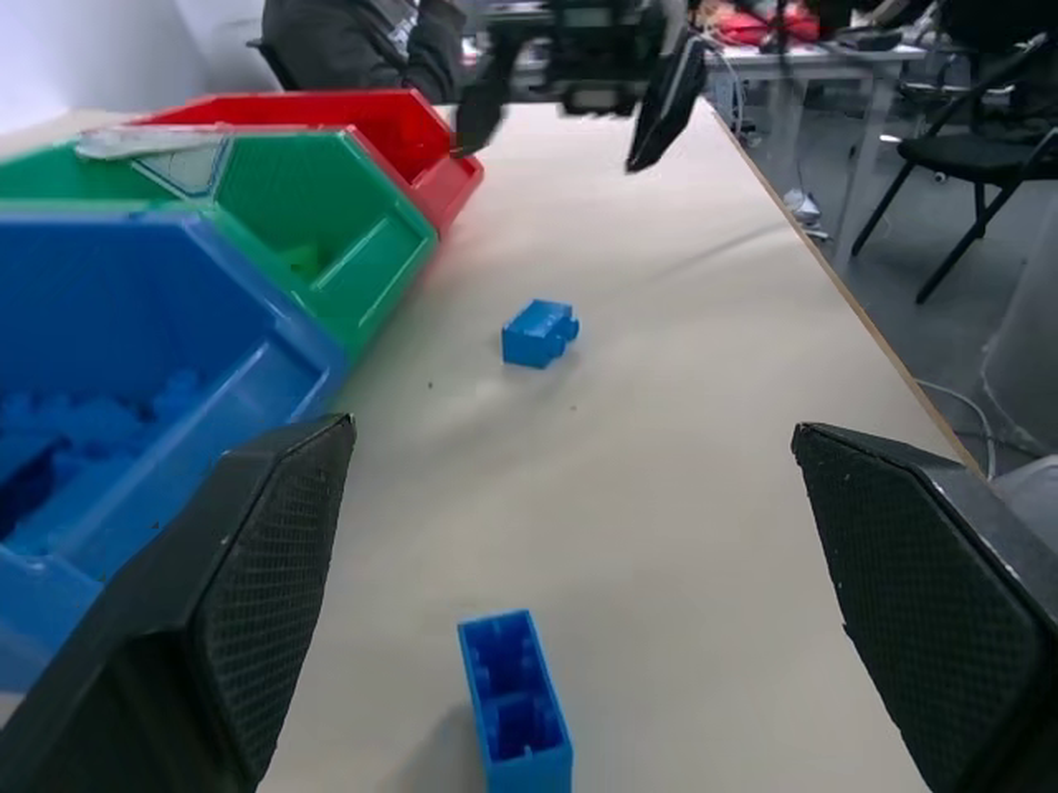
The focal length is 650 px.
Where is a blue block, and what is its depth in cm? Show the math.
Location: (523, 736)
Edges: (474, 714), (557, 698)
Apparent size = sqrt((557 - 474)^2 + (714 - 698)^2) = 85 px
Actual size: about 1.6 cm
Distance from the camera = focal length * actual size / apparent size = 650 * 1.6 / 85 = 12.2 cm
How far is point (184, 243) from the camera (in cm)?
19.2
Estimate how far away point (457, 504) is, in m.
0.206
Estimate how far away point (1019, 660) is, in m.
0.057
